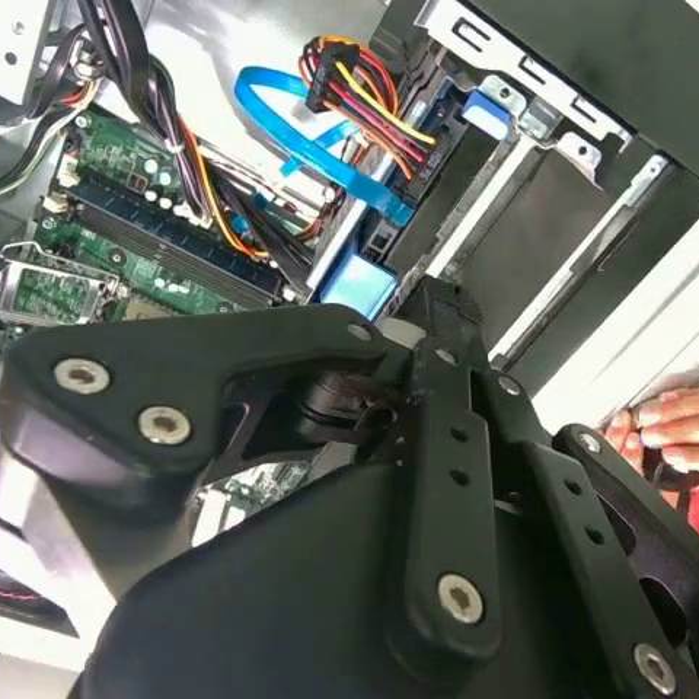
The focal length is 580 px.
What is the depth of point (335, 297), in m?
0.24
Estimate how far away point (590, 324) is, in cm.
23.1
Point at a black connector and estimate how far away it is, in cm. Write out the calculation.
Location: (345, 54)
Endpoints: (315, 113), (345, 43)
Apparent size = sqrt((345 - 315)^2 + (113 - 43)^2) = 76 px
True size ≈ 2.6 cm
Depth = focal length * true size / apparent size = 580 * 2.6 / 76 = 19.8 cm
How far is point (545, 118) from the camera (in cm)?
20.7
